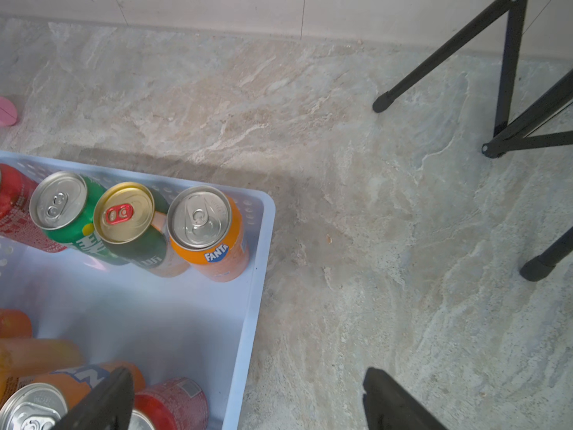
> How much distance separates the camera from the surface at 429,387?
The camera is 27.7 centimeters from the surface at 429,387.
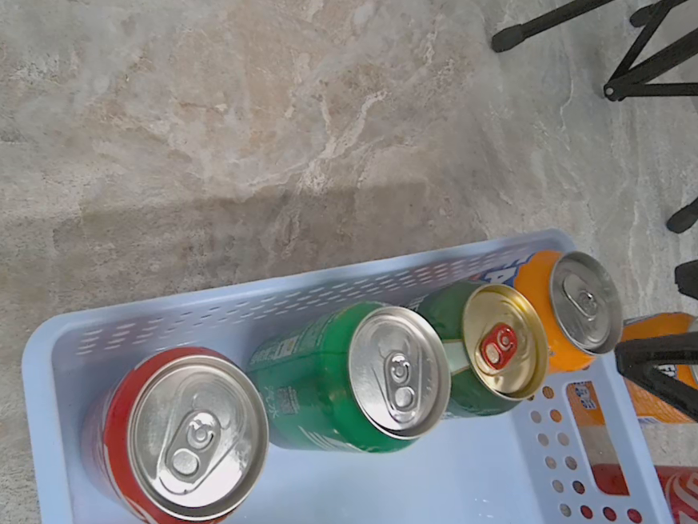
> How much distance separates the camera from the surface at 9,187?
The camera is 26.8 centimeters from the surface at 9,187.
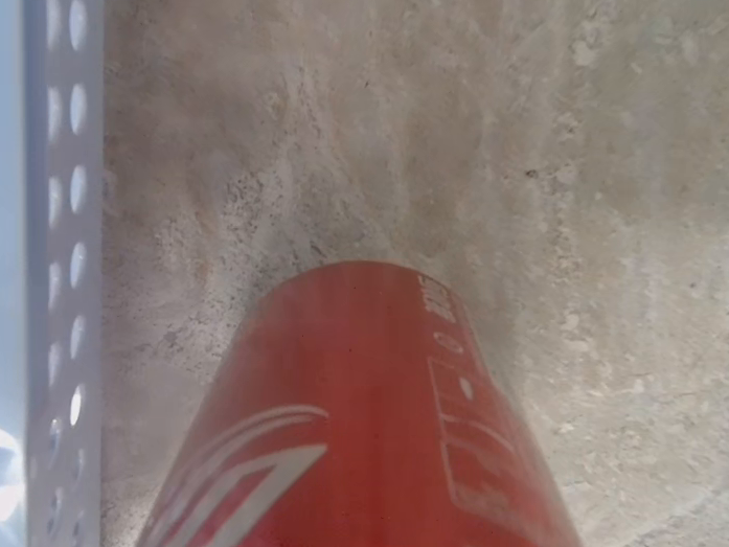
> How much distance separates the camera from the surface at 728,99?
The camera is 16.2 centimeters from the surface at 728,99.
